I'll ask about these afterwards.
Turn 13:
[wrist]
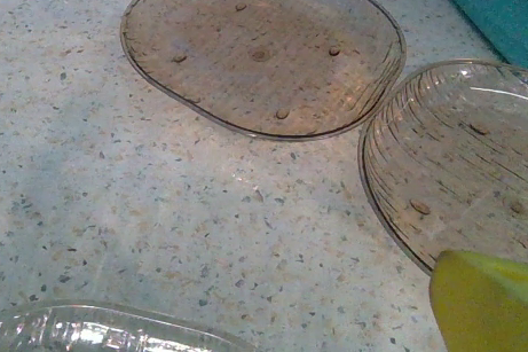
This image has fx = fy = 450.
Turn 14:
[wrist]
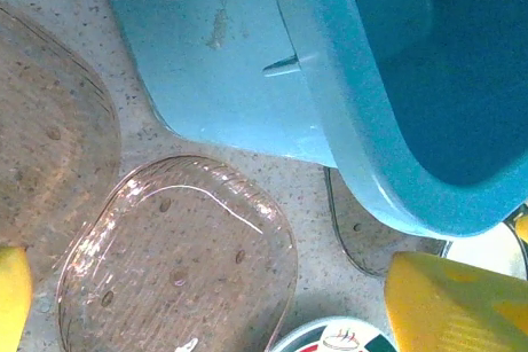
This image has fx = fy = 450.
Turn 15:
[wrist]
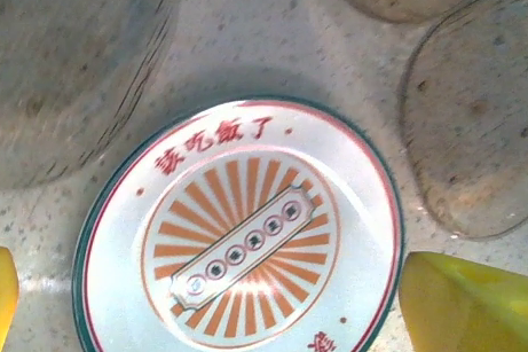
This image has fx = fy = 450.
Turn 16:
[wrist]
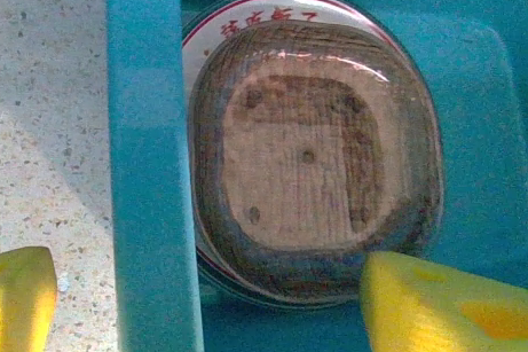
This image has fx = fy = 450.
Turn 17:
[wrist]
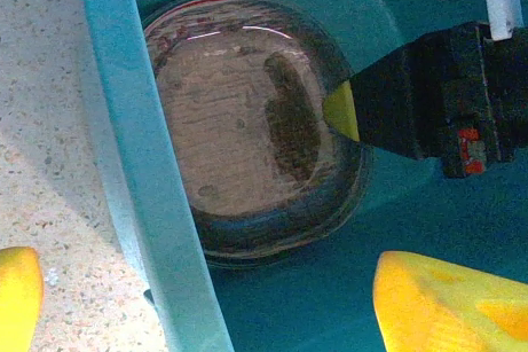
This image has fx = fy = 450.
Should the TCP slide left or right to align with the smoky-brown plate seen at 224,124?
right
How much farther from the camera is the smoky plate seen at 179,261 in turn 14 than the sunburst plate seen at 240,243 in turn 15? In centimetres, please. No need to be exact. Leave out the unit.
4
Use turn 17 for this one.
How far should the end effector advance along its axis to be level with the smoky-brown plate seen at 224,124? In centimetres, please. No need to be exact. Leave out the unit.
18
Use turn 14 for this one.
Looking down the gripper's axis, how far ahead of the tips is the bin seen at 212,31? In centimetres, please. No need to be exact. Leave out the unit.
9
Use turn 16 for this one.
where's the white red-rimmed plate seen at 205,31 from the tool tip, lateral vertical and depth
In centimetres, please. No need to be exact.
0 left; 0 up; 16 forward
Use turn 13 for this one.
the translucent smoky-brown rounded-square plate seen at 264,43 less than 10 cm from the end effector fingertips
no
